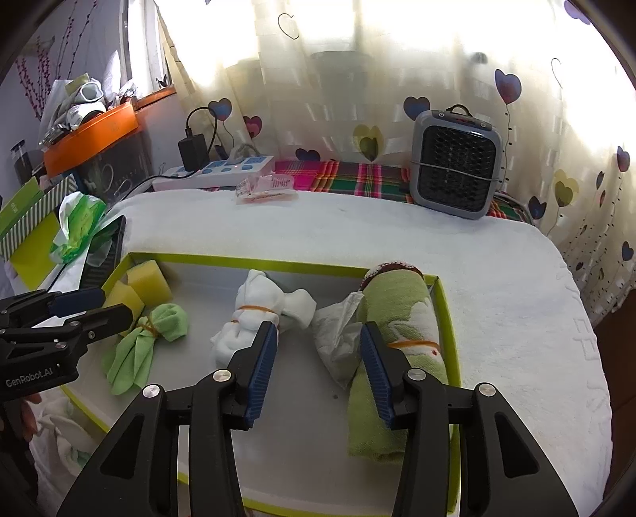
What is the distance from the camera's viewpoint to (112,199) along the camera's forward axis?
1.350ft

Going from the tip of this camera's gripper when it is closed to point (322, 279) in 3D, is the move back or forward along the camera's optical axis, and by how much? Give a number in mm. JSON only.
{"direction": "forward", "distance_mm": 40}

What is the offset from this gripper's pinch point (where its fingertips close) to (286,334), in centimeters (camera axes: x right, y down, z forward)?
(-2.2, 1.0, 3.4)

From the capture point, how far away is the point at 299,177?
1.241 ft

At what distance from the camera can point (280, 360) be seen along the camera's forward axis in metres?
0.149

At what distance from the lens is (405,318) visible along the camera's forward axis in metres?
0.117

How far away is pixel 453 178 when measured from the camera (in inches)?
9.83

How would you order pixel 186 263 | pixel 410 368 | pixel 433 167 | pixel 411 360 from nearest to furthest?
pixel 410 368 < pixel 411 360 < pixel 186 263 < pixel 433 167

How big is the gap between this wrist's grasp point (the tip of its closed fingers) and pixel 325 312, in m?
0.025

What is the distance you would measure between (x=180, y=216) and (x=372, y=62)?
0.376 m

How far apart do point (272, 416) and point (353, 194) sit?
29.4 centimetres

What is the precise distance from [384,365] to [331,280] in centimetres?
9.3

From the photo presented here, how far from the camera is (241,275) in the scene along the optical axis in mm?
180

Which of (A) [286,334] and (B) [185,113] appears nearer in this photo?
(A) [286,334]

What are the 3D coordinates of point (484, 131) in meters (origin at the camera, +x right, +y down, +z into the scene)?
(0.193, -0.154, 0.198)

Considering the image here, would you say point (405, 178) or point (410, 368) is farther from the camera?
point (405, 178)

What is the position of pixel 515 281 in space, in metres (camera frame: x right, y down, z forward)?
(0.200, 0.015, 0.185)

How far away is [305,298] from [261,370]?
0.247 ft

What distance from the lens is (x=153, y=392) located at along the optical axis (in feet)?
0.198

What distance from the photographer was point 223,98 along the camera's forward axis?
1.111ft

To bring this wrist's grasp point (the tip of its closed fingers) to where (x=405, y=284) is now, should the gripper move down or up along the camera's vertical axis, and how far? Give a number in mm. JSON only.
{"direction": "up", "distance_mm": 26}

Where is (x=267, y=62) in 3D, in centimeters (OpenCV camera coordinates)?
(-7.8, -32.7, 28.3)

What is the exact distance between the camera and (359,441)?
3.34 inches

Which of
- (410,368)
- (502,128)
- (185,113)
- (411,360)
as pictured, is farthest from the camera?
(185,113)

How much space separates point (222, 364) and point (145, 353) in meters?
0.068

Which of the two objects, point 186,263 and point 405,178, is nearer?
point 186,263
